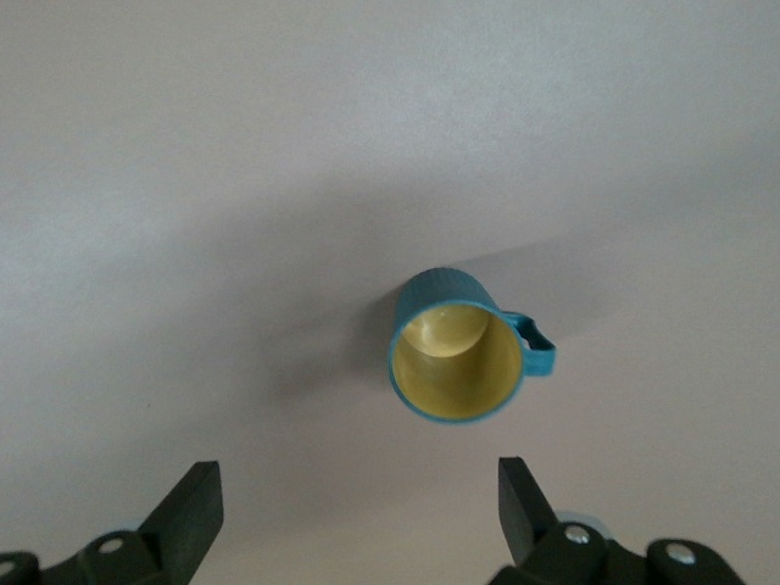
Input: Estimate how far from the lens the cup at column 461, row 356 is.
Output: 388 millimeters
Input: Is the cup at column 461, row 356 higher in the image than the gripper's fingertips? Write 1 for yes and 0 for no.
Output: 1
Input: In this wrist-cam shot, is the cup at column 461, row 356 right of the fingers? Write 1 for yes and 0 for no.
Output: 1
